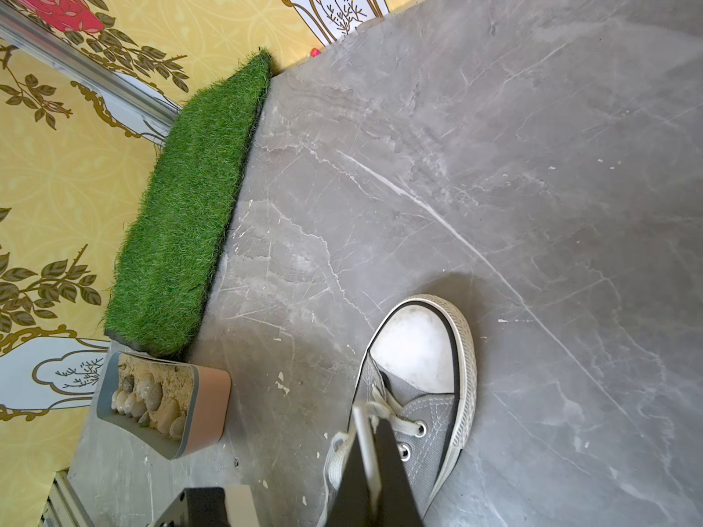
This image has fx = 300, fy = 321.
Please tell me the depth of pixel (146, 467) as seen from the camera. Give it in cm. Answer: 43.3 cm
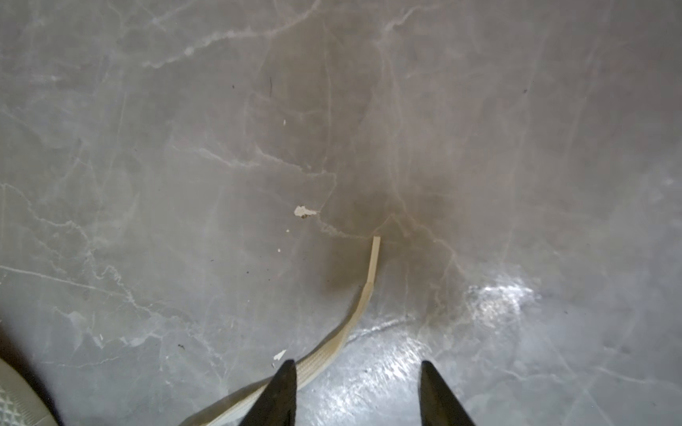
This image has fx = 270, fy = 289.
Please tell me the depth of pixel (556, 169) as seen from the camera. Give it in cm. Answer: 9.4 cm
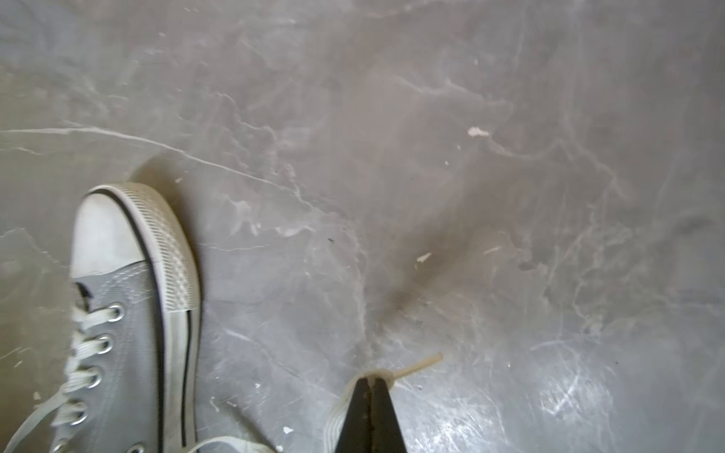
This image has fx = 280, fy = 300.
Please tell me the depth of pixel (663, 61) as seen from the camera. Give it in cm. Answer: 12.8 cm
